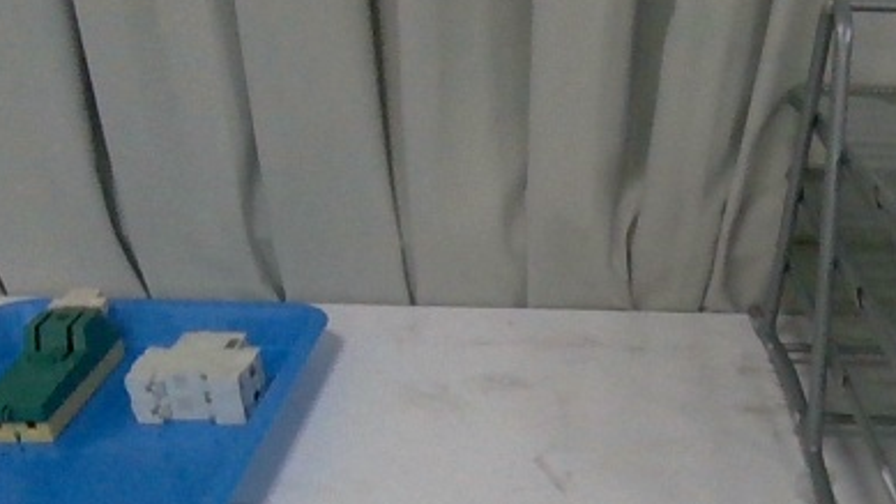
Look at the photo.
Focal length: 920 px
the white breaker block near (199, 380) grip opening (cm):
8.5
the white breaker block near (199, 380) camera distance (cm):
59.0
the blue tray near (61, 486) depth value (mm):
543
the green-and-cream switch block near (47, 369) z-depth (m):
0.603
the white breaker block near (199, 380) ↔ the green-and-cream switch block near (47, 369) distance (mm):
108
